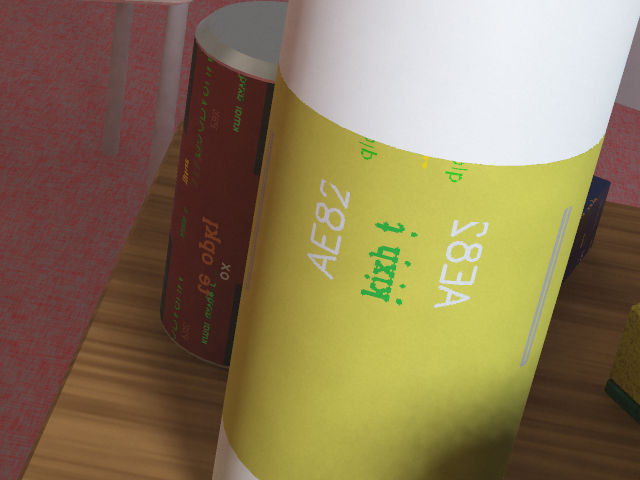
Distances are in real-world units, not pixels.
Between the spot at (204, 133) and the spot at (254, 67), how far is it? approximately 3.3 cm
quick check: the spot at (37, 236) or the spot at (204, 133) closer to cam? the spot at (204, 133)
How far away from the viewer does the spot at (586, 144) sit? approximately 34.6 cm
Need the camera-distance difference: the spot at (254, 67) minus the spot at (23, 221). approximately -170.8 cm
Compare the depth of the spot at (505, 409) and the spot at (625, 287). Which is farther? the spot at (625, 287)
